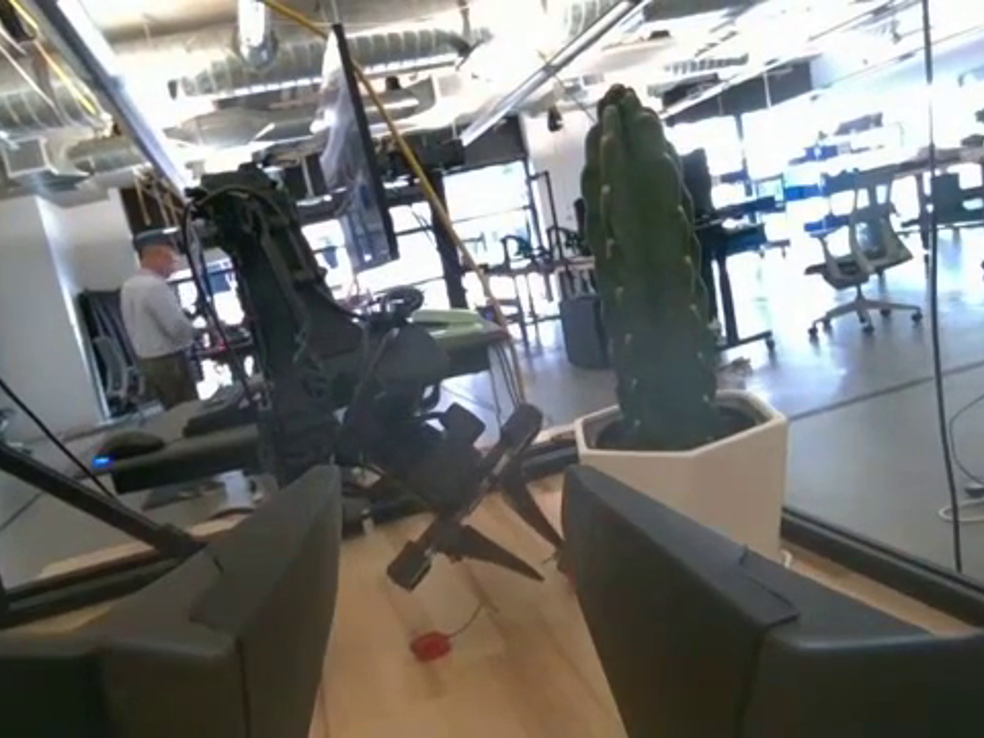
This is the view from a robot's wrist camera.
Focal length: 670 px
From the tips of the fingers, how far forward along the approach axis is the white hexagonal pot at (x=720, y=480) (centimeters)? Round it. 26 cm
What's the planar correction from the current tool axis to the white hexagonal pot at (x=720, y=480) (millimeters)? Right: 185 mm, then down: 147 mm
